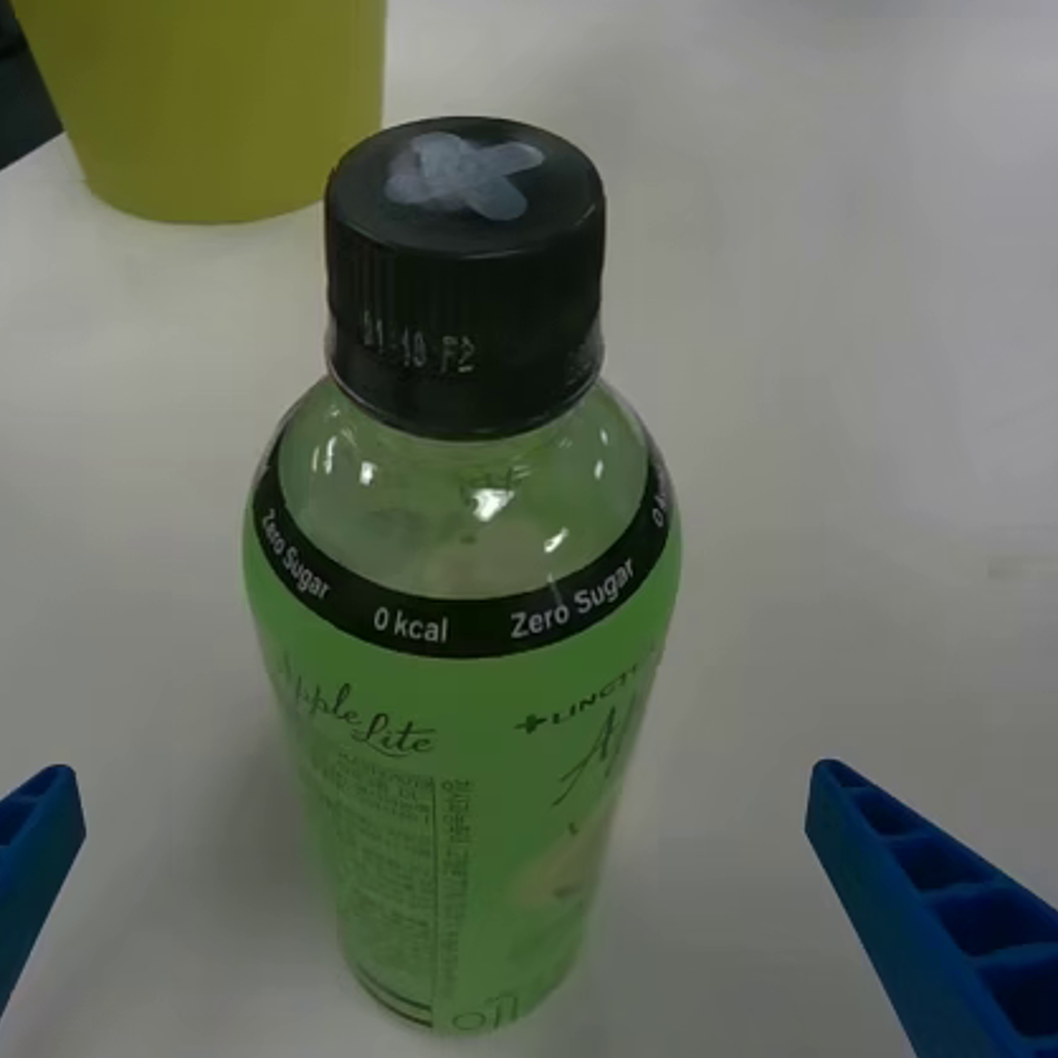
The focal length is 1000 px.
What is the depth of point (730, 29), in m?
0.618
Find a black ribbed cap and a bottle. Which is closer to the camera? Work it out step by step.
Black ribbed cap: pixel (454, 277), depth ~ 9.6 cm
Bottle: pixel (461, 591), depth ~ 11.8 cm
Comparison: 9.6 < 11.8
Closer to the camera: black ribbed cap
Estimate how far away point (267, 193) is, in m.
0.467
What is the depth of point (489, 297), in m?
0.098
